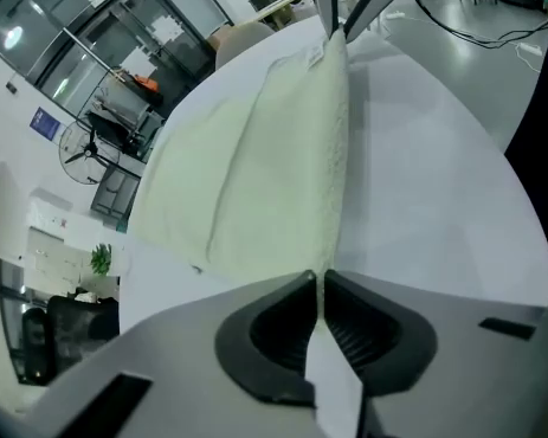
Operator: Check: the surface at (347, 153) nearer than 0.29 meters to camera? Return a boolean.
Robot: true
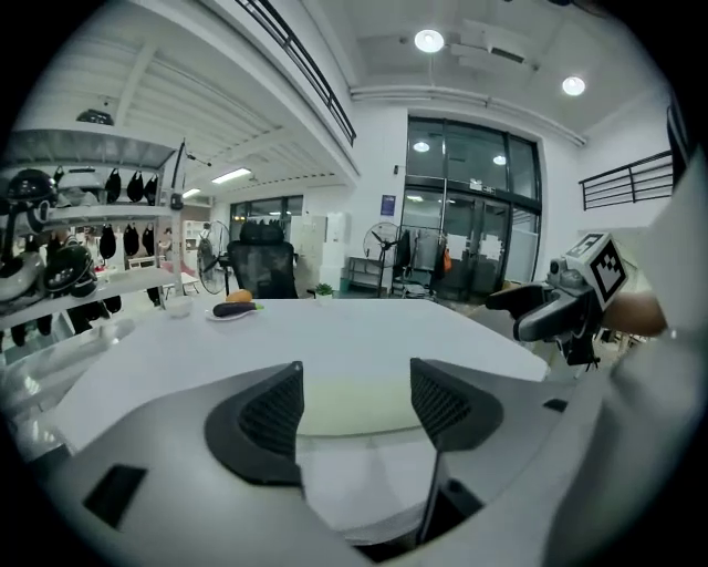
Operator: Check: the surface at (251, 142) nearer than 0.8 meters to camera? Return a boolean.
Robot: false
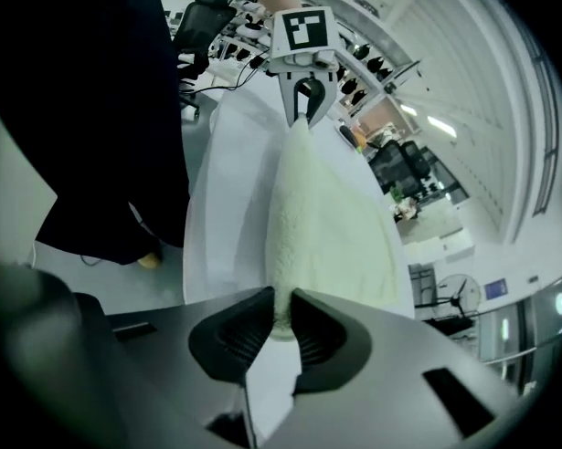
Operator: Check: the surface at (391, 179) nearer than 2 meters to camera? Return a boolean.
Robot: true
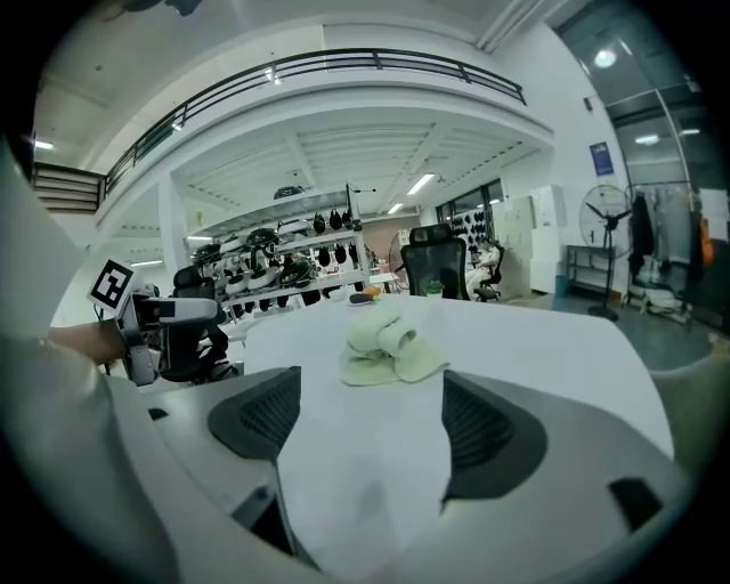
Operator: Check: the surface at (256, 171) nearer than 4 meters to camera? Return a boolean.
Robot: true
